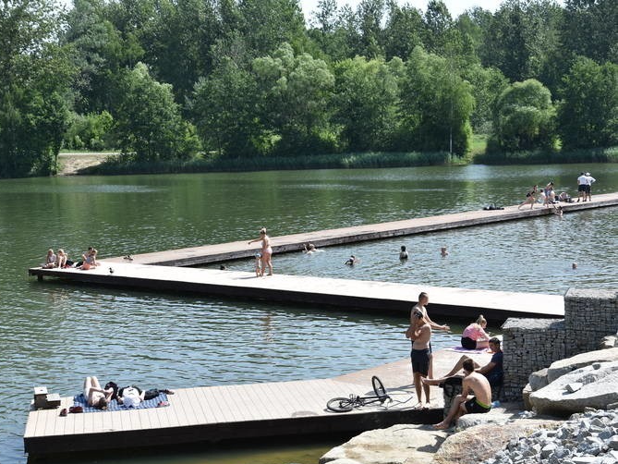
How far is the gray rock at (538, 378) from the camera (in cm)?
1346.1
